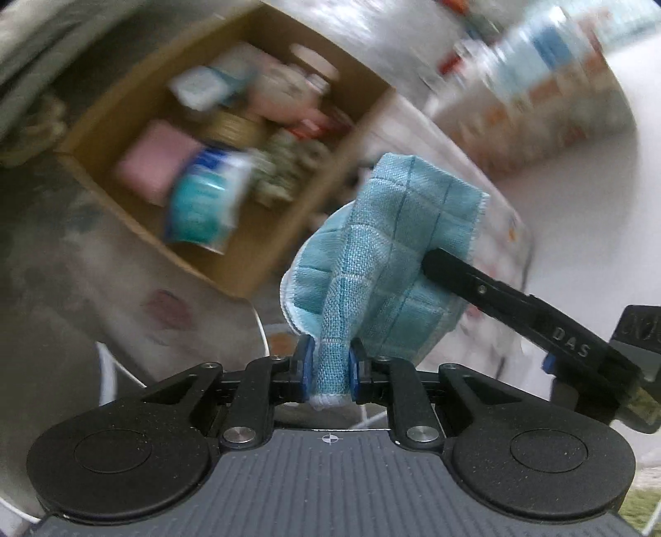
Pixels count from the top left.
Determine whether the spot at pixel column 128, row 256 is positioned farther from the camera than the spot at pixel column 538, row 441.
[A] No
[B] Yes
B
Please tell me the depth of the blue-white pack at column 202, row 202 as seen from the camera.
[A] 23 cm
[B] 11 cm
[C] 16 cm
[D] 32 cm
D
Need depth of the spot at pixel column 151, row 170 from the camera.
[A] 32 cm
[B] 50 cm
A
Judging by depth only, is the spot at pixel column 298, row 213 nearer to the viewer than the spot at pixel column 278, row 288?
[A] No
[B] Yes
B
In terms of distance to the camera, which is greater: the spot at pixel column 181, row 355 or the spot at pixel column 496, row 244?
[A] the spot at pixel column 181, row 355
[B] the spot at pixel column 496, row 244
B
Measure how far the blue-white pack at column 202, row 202 and the spot at pixel column 298, row 213 are from each other.
[A] 115 cm
[B] 25 cm
[C] 53 cm
[D] 12 cm
D
